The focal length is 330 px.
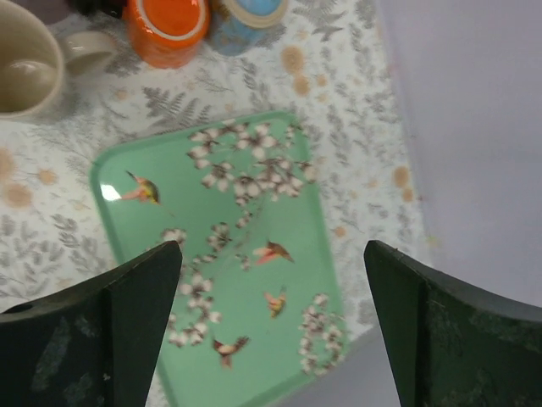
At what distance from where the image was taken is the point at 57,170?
0.397m

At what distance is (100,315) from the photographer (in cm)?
8.3

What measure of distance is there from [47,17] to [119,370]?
428 millimetres

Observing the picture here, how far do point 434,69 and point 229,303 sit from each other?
1.595ft

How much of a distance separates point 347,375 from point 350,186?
1.162 ft

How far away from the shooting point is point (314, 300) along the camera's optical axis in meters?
0.568

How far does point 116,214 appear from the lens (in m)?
0.426

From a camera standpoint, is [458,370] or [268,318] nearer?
[458,370]

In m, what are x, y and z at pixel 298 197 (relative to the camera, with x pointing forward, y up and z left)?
(0.531, 0.016, -0.039)

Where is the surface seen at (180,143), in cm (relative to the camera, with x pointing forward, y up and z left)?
(44.8, 8.6, 12.6)

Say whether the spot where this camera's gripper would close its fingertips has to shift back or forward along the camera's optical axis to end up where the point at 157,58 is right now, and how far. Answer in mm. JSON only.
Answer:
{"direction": "forward", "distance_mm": 246}

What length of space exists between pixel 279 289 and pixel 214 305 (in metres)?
0.106

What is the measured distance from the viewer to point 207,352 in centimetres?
49.9

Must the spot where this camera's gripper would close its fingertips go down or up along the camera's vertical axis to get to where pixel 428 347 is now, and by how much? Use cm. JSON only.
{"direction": "down", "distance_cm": 1.9}

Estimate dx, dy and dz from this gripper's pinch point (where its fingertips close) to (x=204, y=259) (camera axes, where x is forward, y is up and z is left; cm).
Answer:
(33.1, -5.7, 9.9)

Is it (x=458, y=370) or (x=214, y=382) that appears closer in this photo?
(x=458, y=370)

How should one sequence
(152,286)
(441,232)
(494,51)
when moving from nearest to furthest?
1. (152,286)
2. (494,51)
3. (441,232)

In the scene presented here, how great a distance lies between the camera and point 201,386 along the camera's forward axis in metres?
0.502

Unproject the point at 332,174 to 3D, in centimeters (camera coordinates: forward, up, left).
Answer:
(55.7, 5.5, -9.7)

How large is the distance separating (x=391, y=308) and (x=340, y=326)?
519 millimetres

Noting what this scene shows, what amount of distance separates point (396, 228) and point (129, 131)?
0.487m

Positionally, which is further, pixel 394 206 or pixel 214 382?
pixel 394 206

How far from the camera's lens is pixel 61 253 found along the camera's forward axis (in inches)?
16.10

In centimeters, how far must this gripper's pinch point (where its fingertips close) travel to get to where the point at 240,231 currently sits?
35.2

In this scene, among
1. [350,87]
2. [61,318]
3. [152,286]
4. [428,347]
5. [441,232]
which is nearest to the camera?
[61,318]

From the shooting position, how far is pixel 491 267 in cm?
57.9

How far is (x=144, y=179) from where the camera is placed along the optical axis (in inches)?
17.13
